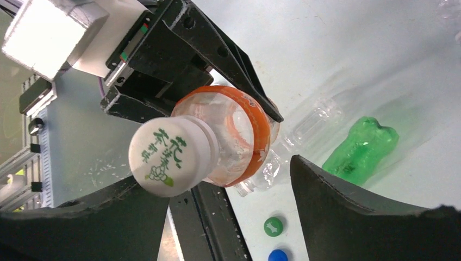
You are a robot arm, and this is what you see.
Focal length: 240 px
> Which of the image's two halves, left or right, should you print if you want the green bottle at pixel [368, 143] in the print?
right
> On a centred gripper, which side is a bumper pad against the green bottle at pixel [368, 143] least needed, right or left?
left
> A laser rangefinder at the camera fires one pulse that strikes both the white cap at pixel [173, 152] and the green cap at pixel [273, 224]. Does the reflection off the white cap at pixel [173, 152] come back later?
no
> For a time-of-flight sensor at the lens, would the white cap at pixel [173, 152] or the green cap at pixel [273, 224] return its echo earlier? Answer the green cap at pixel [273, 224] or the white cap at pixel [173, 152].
the white cap
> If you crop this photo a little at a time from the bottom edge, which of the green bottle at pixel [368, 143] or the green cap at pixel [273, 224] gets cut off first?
the green cap
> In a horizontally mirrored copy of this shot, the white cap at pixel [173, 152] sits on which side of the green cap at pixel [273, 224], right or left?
right
